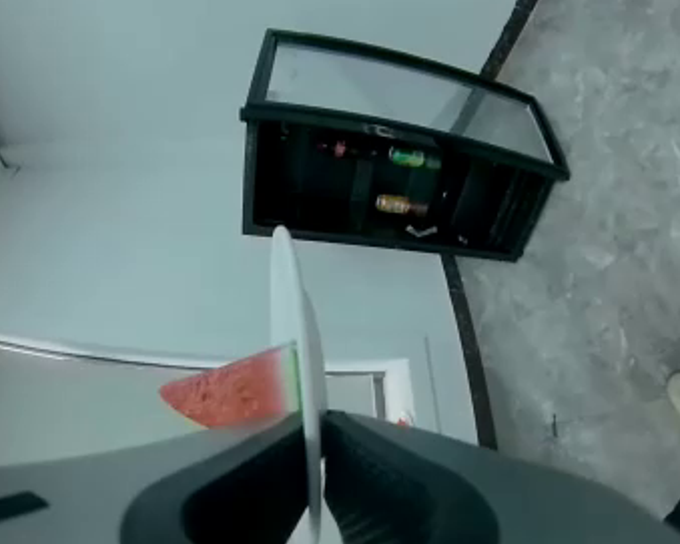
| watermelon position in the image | x=231, y=392 |
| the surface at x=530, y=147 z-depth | 901 mm |
